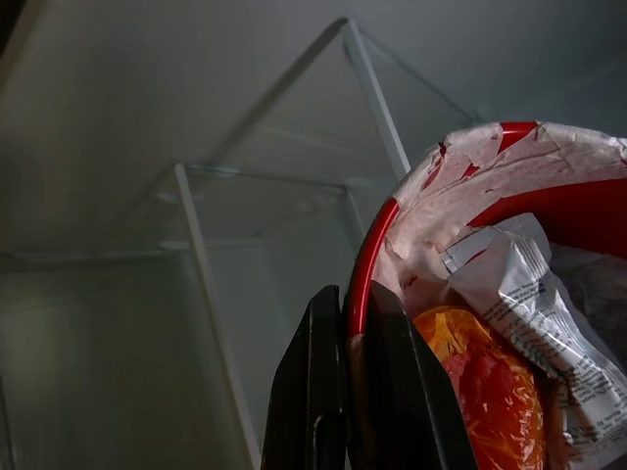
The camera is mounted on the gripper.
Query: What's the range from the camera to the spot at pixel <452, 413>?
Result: 6.6 cm
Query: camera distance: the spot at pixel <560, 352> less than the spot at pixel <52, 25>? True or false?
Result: true
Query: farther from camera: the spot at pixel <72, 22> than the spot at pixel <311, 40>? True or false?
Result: false
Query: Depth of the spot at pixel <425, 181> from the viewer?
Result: 9.9 cm
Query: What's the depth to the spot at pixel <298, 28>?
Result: 21.5 cm
